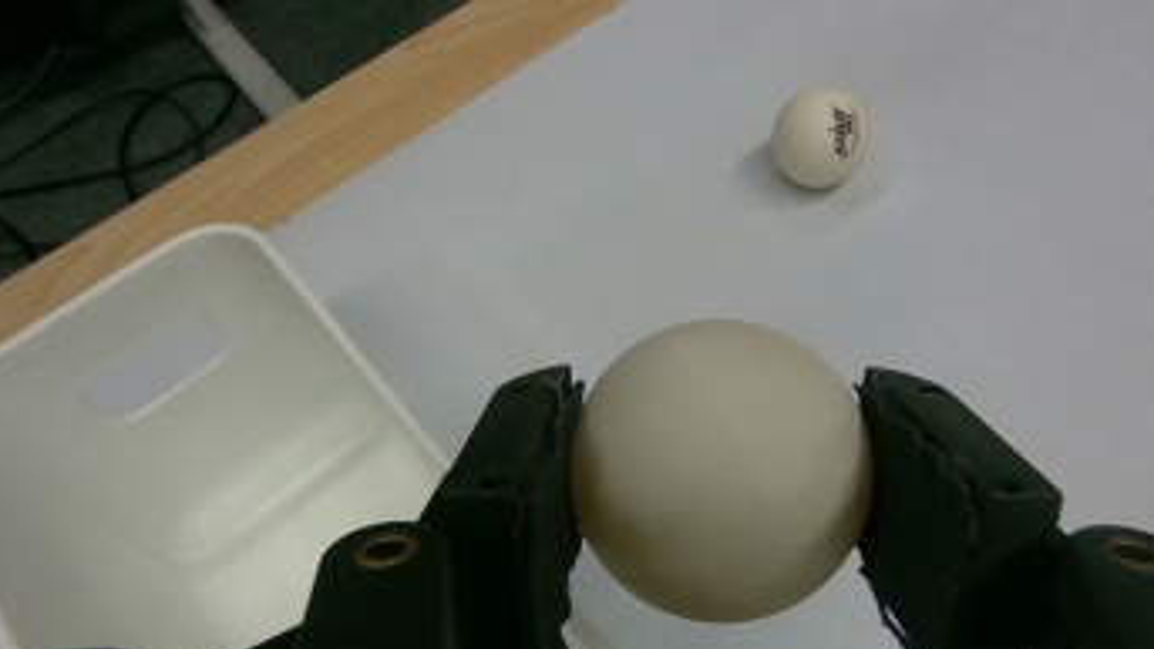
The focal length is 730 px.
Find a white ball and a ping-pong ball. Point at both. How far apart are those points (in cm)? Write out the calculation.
White ball: at (819, 142), depth ≈ 28.9 cm
Ping-pong ball: at (721, 459), depth ≈ 8.6 cm
Difference across the image ≈ 12.5 cm
Depth difference = 28.9 - 8.6 = 20.3 cm
Total distance = √(difference across the image² + depth difference²) = √(12.5² + 20.3²) = 23.8 cm
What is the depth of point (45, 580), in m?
0.186
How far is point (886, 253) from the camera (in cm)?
29.8
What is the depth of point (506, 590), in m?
0.076
